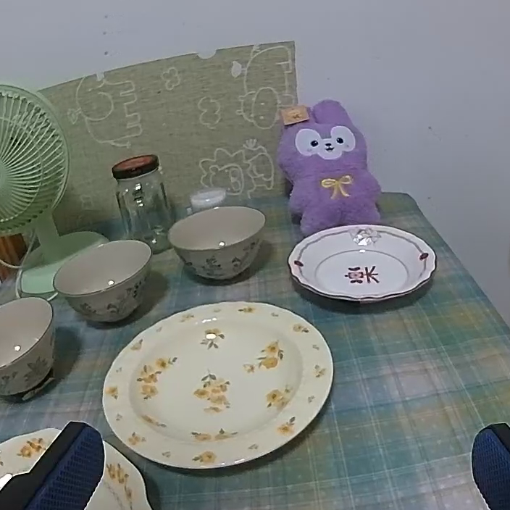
Operator: Measured lengthwise in real life, which is shorter, the bowl near (114, 291) or the round floral plate near (223, 383)?
Robot: The bowl.
Operator: In comparison with the bowl near (114, 291), is the round floral plate near (223, 383) positioned left or right in the photo?
Robot: Right.
Operator: Image question: is the round floral plate near (223, 383) up or down from the bowl near (114, 291)?
Robot: Down.
